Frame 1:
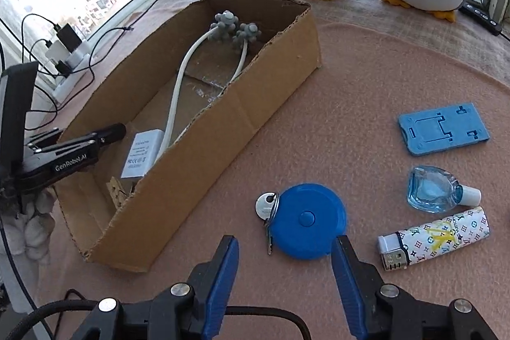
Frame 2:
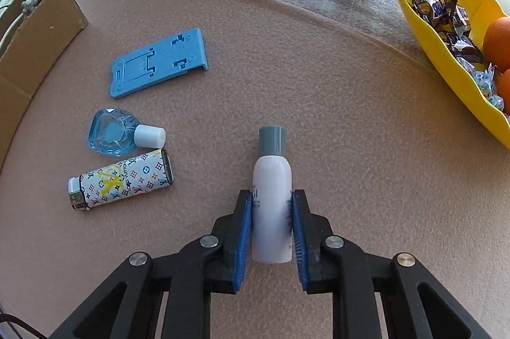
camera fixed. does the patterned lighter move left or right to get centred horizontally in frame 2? right
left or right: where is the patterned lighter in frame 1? right
